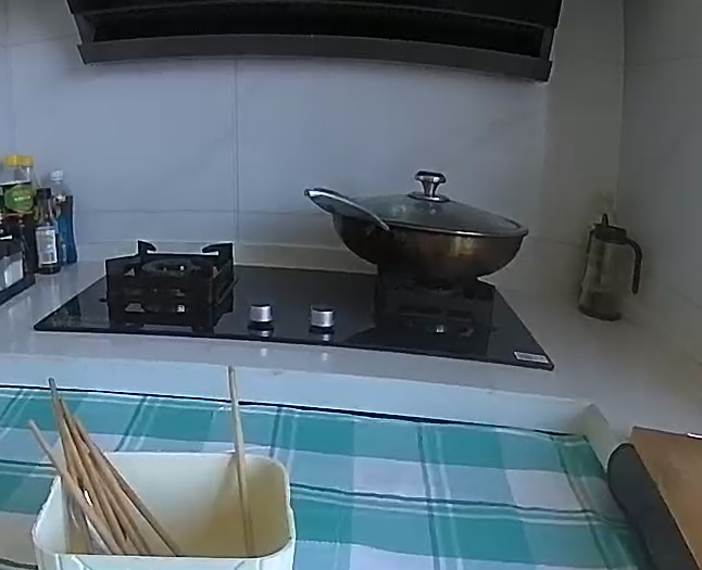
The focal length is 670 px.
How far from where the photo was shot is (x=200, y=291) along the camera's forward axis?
3.501ft

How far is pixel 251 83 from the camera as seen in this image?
131.0cm

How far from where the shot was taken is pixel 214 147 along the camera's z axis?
4.393 ft

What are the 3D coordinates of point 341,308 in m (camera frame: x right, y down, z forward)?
(-0.015, 0.038, 1.080)

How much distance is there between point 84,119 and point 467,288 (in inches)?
33.43

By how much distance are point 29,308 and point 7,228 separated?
0.27 meters

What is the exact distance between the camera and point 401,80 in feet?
4.29

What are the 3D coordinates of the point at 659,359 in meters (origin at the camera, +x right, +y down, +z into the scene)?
(0.523, 0.089, 1.040)

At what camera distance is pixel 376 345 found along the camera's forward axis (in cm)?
92.8

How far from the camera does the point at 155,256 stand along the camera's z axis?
1.16 metres

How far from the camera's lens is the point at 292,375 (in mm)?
825

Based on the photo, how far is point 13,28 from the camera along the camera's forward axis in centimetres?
125.9

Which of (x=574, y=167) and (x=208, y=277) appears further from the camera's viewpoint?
(x=574, y=167)

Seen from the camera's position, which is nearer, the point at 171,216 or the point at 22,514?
the point at 22,514

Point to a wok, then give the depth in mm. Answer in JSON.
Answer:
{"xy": [421, 238], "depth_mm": 964}

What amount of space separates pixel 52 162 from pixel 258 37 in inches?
20.60

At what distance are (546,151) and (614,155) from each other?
0.15 metres

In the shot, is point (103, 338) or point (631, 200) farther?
point (631, 200)
